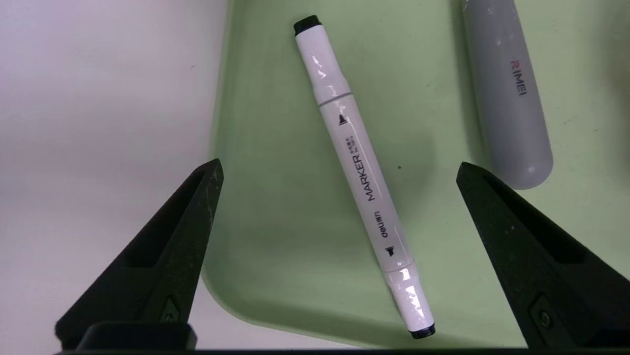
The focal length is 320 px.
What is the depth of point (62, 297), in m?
0.18
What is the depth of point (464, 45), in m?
0.14
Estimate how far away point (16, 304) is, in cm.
18.2
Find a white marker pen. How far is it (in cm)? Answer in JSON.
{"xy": [333, 94], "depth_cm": 13.7}
